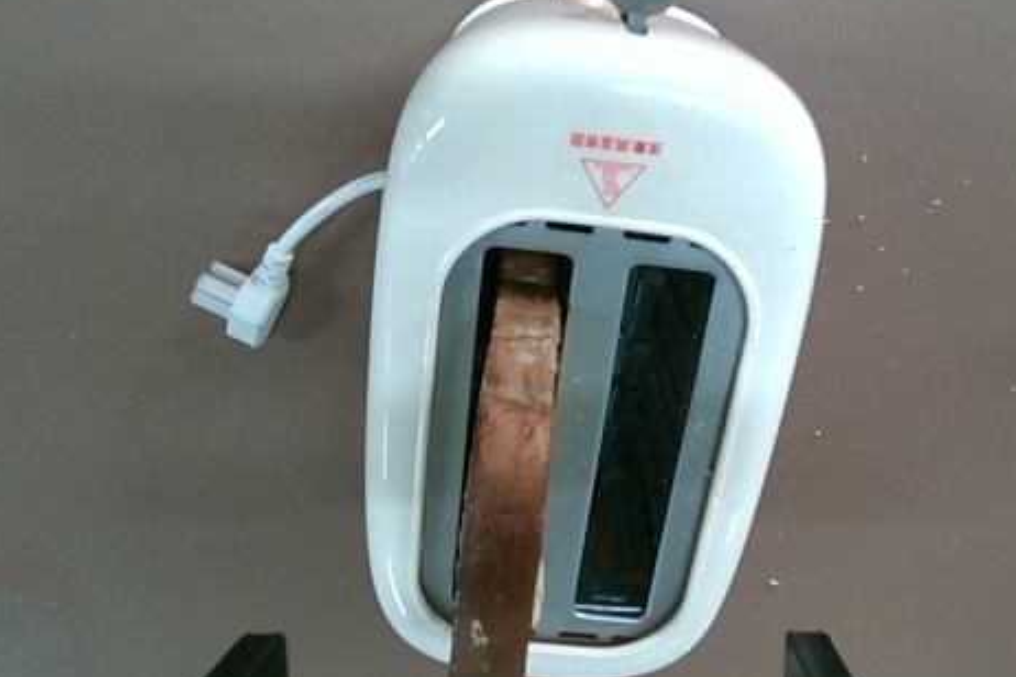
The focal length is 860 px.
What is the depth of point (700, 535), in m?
0.278
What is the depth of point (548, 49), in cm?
22.0
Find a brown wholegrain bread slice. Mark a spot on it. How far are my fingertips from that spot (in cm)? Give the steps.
Where the fingertips would meet: at (539, 652), depth: about 16.4 cm
Brown wholegrain bread slice: at (509, 462), depth: about 19.3 cm
Ahead = object depth - fingertip depth = 19.3 - 16.4 = 2.9 cm
Right of the fingertips: about -0.9 cm
Down from the fingertips: about -3.2 cm
Total distance = sqrt(ahead^2 + right^2 + down^2) = sqrt(2.9^2 + (-0.9)^2 + (-3.2)^2) = 4.4 cm
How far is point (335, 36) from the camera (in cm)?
36.2
